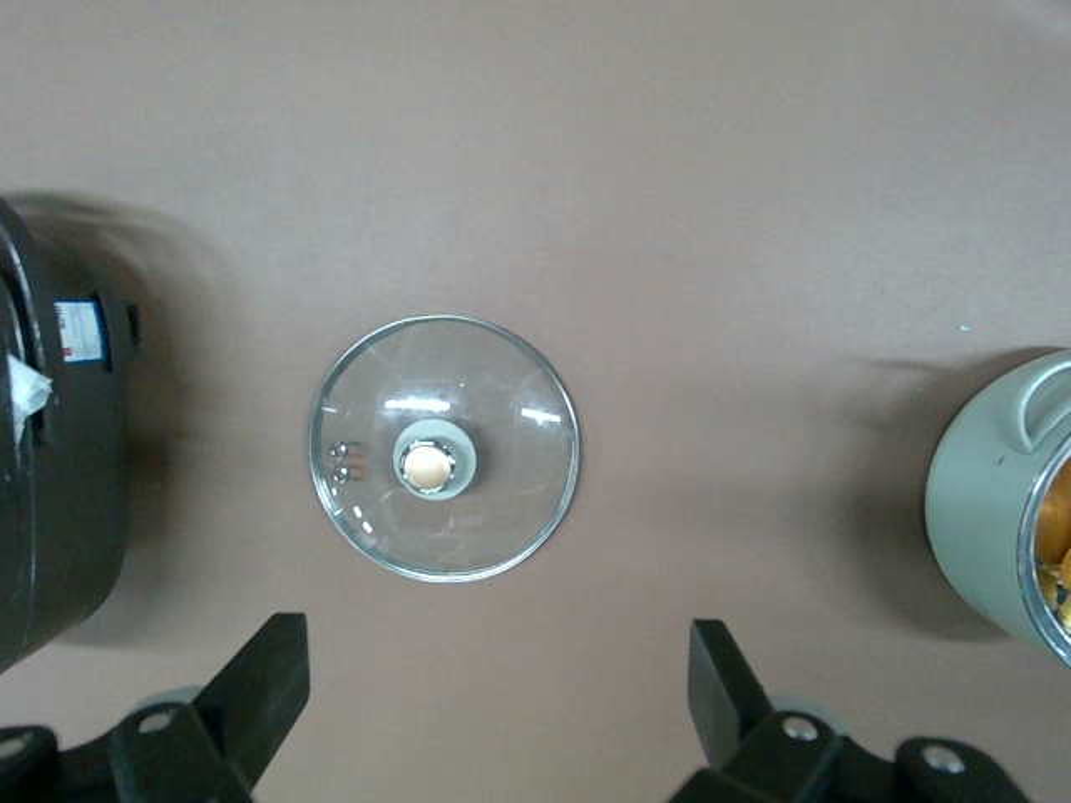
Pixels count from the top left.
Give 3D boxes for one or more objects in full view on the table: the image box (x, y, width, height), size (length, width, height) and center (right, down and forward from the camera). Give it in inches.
1. glass pot lid: [310, 315, 269, 267]; [9.1, 9.1, 2.5]; [-3.2, 1.9, 21.4] in

